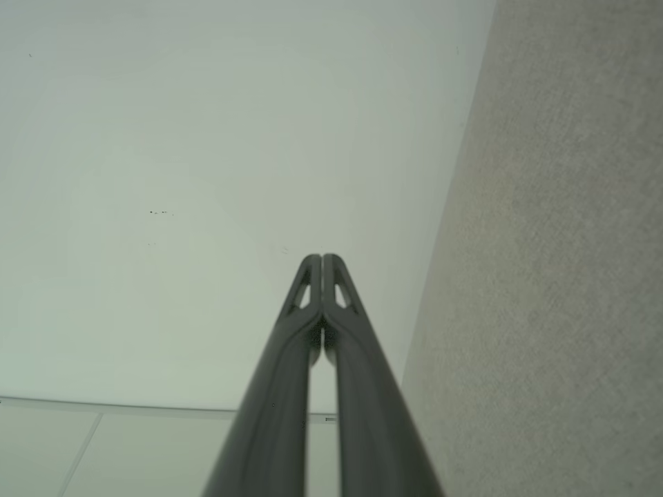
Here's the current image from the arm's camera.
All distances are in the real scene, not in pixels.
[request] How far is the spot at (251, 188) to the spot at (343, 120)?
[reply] I'd say 20.7 cm.
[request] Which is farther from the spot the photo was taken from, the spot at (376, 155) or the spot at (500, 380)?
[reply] It would be the spot at (376, 155).
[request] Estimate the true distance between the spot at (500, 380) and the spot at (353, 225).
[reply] It's about 43.5 cm.
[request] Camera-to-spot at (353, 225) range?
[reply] About 66.3 cm from the camera.
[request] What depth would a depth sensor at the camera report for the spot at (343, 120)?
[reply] It's 54.4 cm away.
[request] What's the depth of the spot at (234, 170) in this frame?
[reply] 59.4 cm from the camera.
